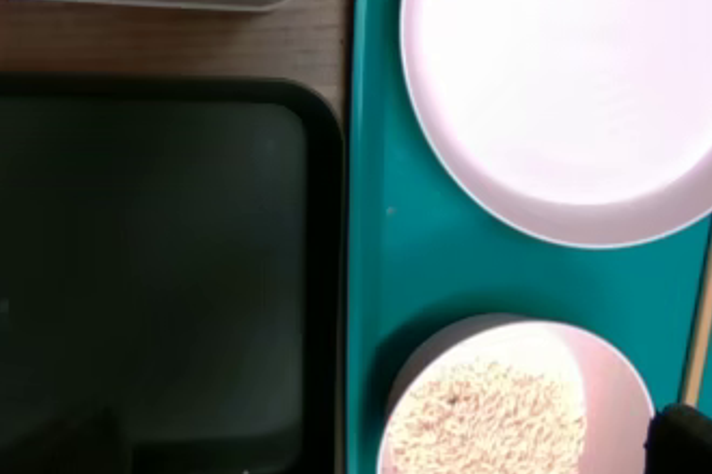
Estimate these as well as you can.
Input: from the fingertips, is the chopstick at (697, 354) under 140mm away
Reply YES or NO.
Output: NO
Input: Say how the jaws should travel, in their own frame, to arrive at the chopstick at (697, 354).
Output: right by 152mm, then down by 155mm, then forward by 203mm
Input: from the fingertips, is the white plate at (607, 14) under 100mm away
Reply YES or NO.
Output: NO
